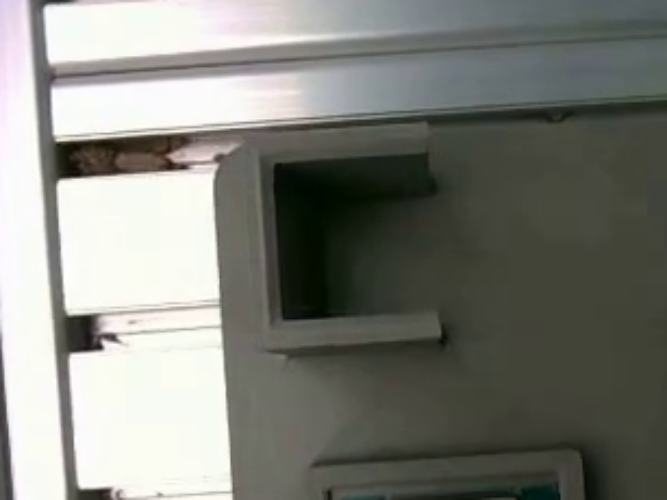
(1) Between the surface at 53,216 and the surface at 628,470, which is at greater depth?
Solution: The surface at 53,216.
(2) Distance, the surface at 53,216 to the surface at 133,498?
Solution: 0.067 meters.
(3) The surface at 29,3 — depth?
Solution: 0.214 meters.
